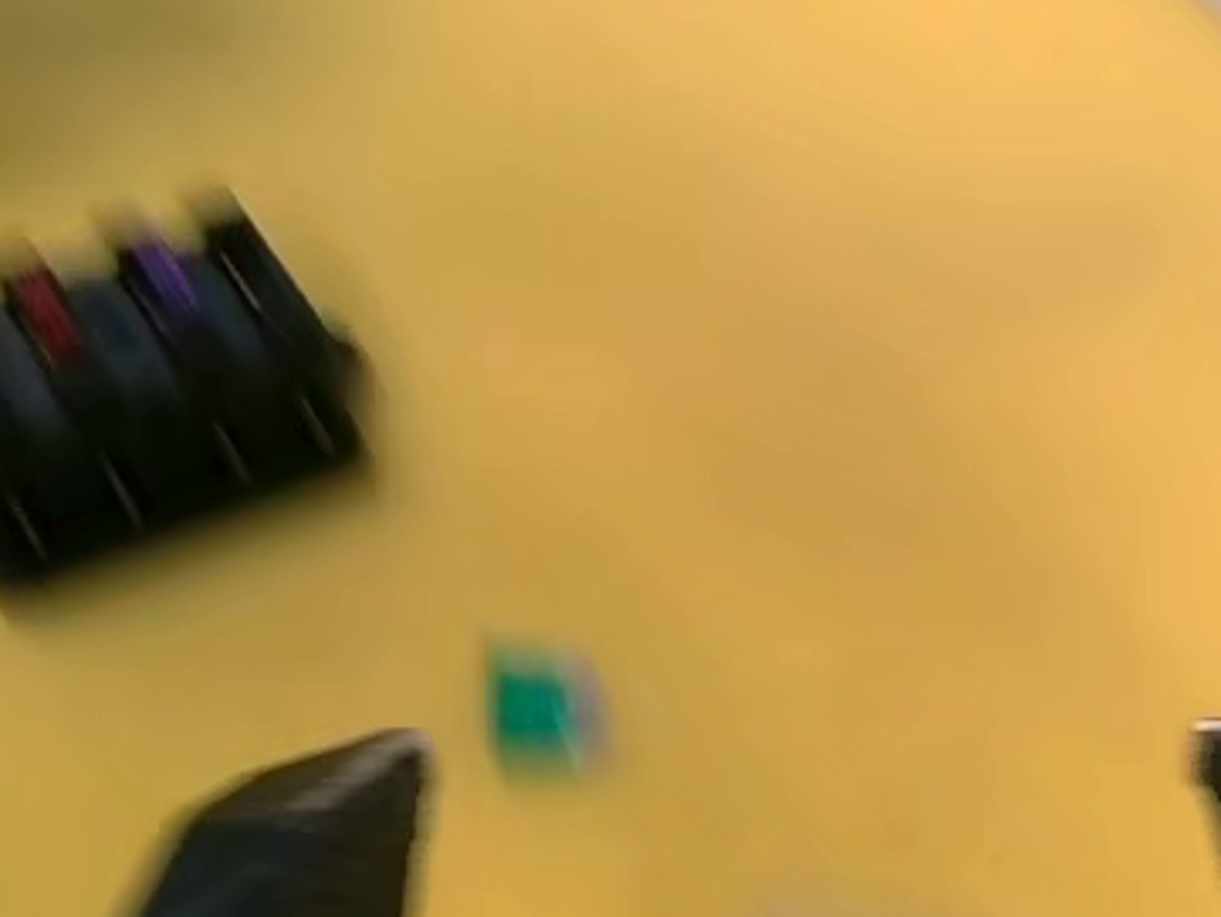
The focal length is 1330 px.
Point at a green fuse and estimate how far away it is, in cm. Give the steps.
Location: (546, 705)
Opposite edges: (492, 707), (600, 707)
Size in pixels = 600 - 492 = 108 px
Physical size ≈ 1.6 cm
Depth = focal length × physical size / size in pixels = 1330 × 1.6 / 108 = 19.7 cm
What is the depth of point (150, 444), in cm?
20.1
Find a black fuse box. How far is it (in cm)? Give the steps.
Location: (86, 414)
Opposite edges: (83, 276), (141, 537)
Size in pixels = √((141 - 83)² + (537 - 276)²) = 267 px
Physical size ≈ 4.0 cm
Depth = focal length × physical size / size in pixels = 1330 × 4.0 / 267 = 19.9 cm
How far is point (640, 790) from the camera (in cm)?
19.7
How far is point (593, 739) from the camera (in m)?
0.20
